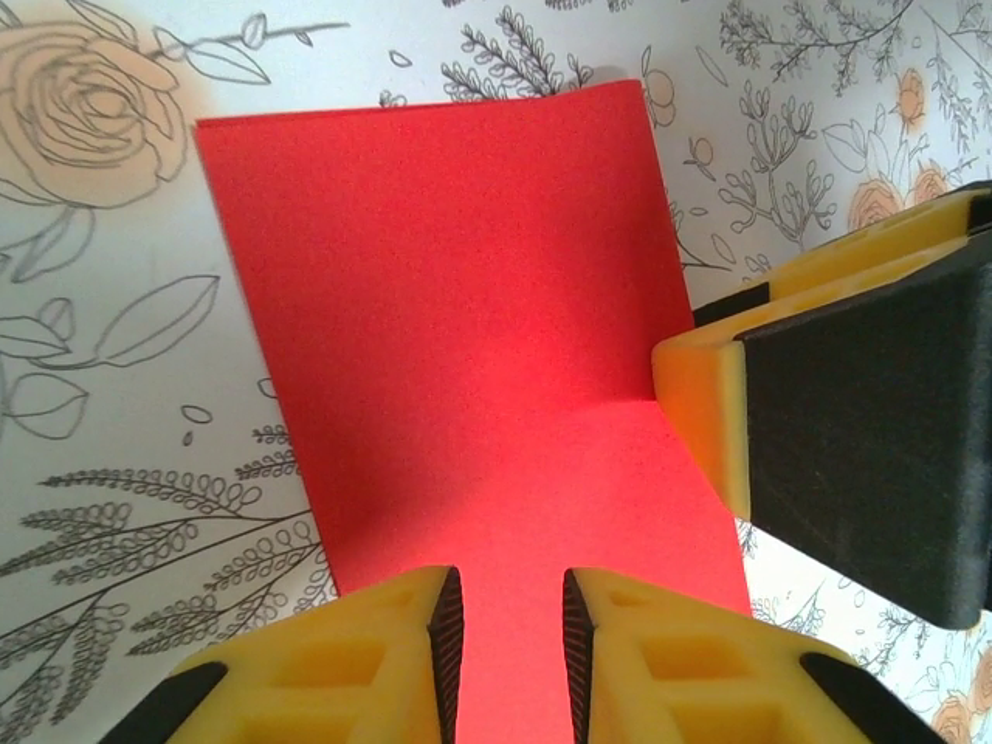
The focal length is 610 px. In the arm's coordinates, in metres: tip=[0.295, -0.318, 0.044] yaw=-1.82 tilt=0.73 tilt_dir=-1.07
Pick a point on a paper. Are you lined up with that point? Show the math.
Paper: at (451, 310)
Going straight down, the gripper lands at: (433, 553)
Error right in the picture ≈ 0.003 m
Error up in the picture ≈ 0.047 m
Picture right, in the arm's axes = (cos(yaw), sin(yaw)) = (cos(-1.82), sin(-1.82)) = (-0.247, -0.969)
Picture up, in the arm's axes = (-sin(yaw), cos(yaw)) = (0.969, -0.247)
Move = error right · picture right + error up · picture up = 0.003 · (-0.247, -0.969) + 0.047 · (0.969, -0.247) = (0.045, -0.015) m
Target = tip + move = (0.295, -0.318) + (0.045, -0.015) = (0.340, -0.333) m
Distance to move = √(0.045² + (-0.015)²) = 0.047 m
Lined up (within 0.02 m)? 0.047 ≥ 0.02, so no
